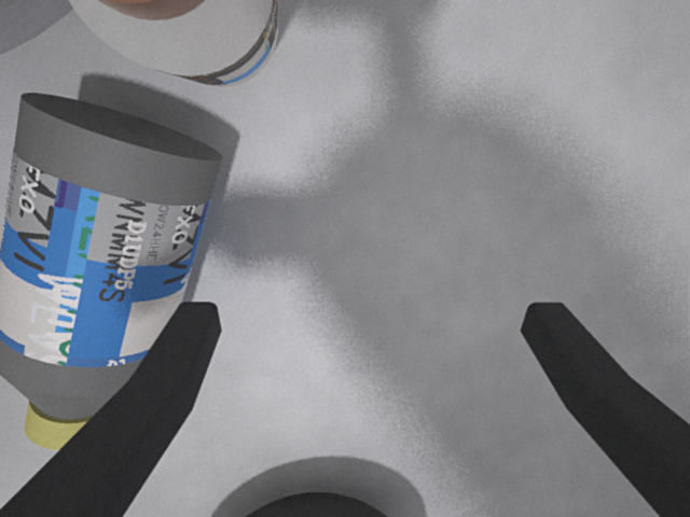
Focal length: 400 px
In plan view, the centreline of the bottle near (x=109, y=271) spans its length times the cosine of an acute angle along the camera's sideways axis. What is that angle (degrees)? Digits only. 69
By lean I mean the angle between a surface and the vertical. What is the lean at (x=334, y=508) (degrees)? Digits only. 20
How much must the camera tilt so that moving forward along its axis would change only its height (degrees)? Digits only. 22
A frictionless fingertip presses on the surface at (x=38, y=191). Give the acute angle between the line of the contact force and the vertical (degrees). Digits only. 25
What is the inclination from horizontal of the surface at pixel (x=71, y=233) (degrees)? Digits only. 2
